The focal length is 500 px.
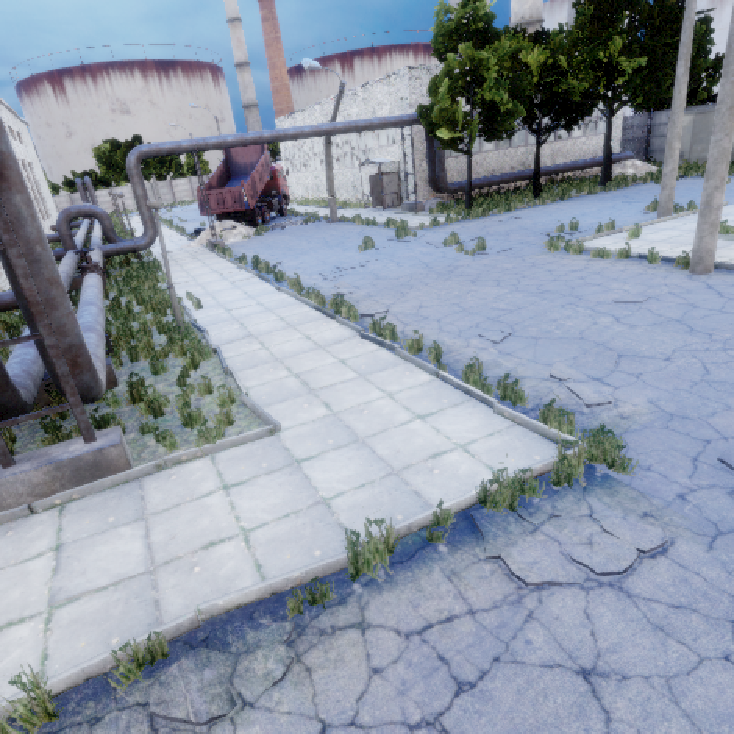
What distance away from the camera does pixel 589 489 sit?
221 inches

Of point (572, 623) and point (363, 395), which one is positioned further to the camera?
point (363, 395)

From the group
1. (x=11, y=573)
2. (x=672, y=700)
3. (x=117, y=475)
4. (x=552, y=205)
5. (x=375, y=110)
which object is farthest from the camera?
(x=375, y=110)

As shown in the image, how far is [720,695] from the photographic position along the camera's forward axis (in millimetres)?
3460

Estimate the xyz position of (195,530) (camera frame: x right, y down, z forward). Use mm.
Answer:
(-2005, 1916, 5733)

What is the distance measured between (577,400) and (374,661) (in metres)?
5.05

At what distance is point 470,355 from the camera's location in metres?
9.58

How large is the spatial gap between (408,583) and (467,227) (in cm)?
2120

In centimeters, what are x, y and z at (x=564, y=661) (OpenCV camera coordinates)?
(152, 228, 381)

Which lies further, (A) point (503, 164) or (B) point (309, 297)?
(A) point (503, 164)

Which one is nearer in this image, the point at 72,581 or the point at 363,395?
the point at 72,581

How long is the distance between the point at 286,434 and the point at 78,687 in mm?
4079

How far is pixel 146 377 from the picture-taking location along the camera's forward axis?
10.6 metres

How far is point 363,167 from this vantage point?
126ft

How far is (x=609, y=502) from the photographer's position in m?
5.40

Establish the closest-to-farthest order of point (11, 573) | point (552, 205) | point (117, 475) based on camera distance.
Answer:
point (11, 573), point (117, 475), point (552, 205)

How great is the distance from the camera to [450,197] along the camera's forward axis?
34070 millimetres

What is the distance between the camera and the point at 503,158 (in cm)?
3505

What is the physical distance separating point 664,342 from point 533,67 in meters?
21.4

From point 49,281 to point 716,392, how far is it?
9.21 meters

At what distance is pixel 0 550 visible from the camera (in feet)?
19.0

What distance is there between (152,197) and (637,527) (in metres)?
86.1

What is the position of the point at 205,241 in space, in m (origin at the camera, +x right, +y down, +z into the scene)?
(-9.56, -7.37, 29.57)
